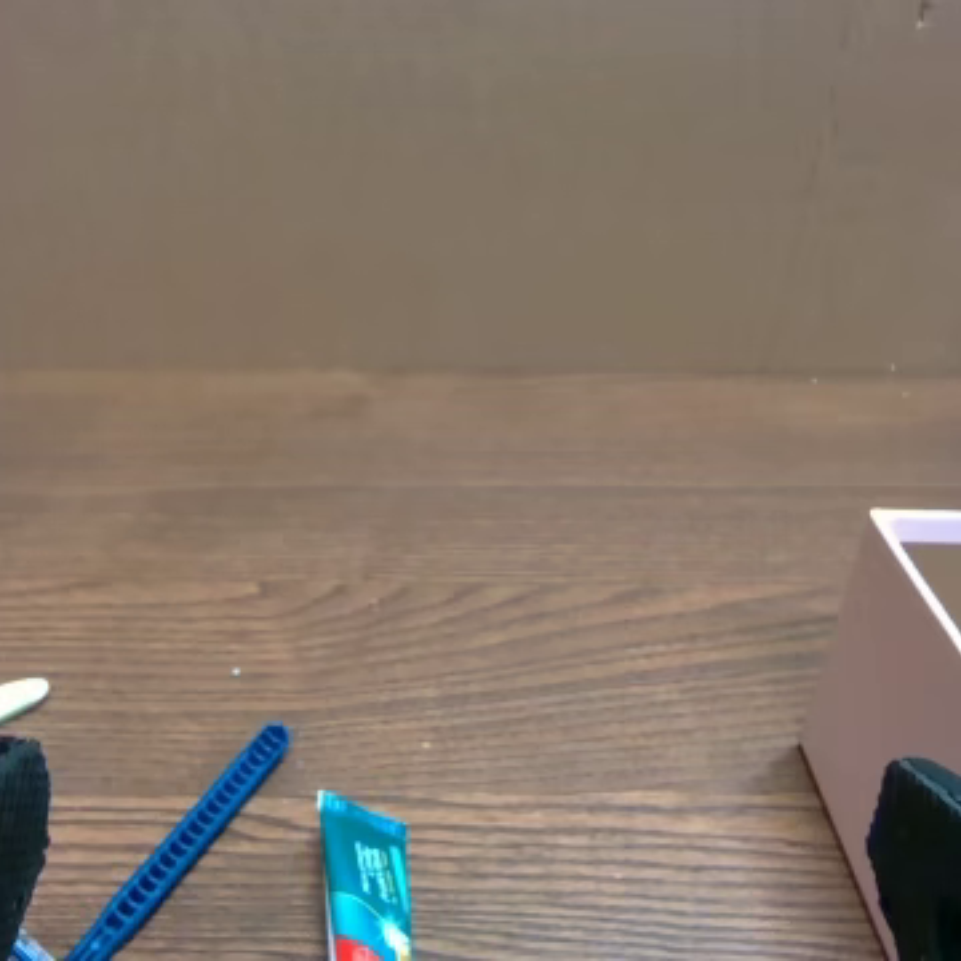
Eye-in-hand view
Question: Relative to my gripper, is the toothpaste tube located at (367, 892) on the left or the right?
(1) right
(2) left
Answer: (2)

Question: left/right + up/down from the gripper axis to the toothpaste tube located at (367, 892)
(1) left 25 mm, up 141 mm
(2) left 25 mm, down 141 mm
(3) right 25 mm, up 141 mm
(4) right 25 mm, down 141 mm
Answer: (2)

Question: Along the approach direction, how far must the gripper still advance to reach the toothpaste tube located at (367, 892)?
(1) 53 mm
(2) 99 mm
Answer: (2)

